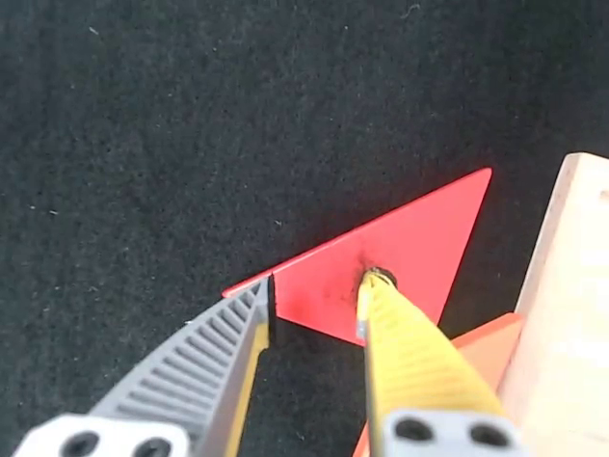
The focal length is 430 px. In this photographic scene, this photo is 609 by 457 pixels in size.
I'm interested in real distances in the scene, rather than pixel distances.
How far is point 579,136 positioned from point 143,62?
14.8 cm

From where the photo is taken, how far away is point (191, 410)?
0.268ft

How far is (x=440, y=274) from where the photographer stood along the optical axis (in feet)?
0.492

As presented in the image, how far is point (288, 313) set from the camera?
0.478 feet

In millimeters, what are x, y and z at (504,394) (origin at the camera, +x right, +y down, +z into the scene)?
(70, 58, 153)

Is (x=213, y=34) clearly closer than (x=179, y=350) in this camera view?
No

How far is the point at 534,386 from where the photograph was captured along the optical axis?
15.3 centimetres

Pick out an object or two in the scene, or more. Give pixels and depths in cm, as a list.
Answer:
- red triangle (392, 248): 14.7 cm
- tray (575, 316): 15.3 cm

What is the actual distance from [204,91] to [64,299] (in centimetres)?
8.4

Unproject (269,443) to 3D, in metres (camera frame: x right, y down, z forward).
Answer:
(-0.012, 0.075, 0.152)

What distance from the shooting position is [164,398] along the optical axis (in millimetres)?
85

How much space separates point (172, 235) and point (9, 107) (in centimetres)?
6.7

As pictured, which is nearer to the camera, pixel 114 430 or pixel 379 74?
pixel 114 430

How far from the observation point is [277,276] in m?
0.143

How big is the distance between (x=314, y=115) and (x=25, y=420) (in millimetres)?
142

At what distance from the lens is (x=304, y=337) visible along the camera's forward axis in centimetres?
14.9

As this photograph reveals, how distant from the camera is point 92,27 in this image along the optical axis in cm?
14.3

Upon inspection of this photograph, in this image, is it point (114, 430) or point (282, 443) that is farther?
point (282, 443)
